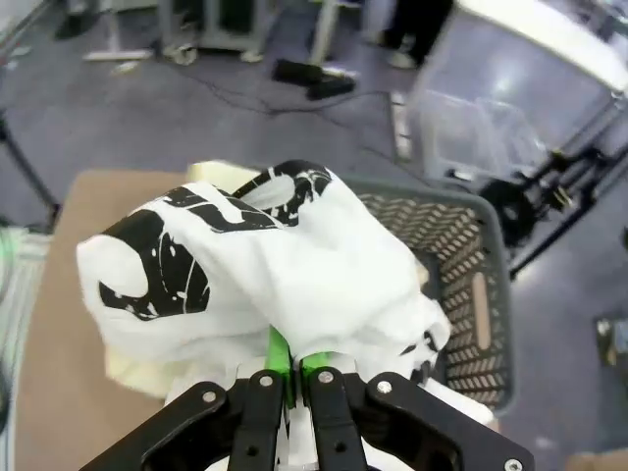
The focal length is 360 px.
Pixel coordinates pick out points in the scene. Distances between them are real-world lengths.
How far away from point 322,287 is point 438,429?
6.6 cm

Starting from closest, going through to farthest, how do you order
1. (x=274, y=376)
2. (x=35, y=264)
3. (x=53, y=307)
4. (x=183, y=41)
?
(x=274, y=376), (x=53, y=307), (x=35, y=264), (x=183, y=41)

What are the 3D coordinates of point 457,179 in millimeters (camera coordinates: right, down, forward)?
(705, -326, 1644)

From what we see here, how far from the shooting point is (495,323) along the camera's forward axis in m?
0.312

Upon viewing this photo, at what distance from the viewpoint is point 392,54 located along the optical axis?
2.108 meters

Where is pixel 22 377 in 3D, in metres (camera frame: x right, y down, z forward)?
(-0.351, 0.158, 0.302)

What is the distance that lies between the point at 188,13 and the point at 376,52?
47.99 inches

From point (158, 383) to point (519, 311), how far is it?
1627 mm

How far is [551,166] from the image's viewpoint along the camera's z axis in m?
0.998

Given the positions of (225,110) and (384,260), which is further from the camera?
(225,110)

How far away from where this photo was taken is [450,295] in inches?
15.89

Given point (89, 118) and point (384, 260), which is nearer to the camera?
point (384, 260)

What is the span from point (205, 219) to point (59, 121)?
2.036 metres

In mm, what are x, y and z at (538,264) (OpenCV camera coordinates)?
(1143, 97, 1578)

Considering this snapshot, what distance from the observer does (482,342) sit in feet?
1.074

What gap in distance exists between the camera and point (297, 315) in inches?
4.84

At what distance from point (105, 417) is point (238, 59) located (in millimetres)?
2024

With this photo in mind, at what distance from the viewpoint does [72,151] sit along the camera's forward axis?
144.8 centimetres

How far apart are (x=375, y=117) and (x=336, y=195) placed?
5.869ft

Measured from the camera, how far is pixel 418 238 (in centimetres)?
42.7

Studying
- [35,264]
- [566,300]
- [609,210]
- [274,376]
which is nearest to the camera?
[274,376]

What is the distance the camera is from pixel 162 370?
0.727 feet

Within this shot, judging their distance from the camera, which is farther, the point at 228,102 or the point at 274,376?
the point at 228,102
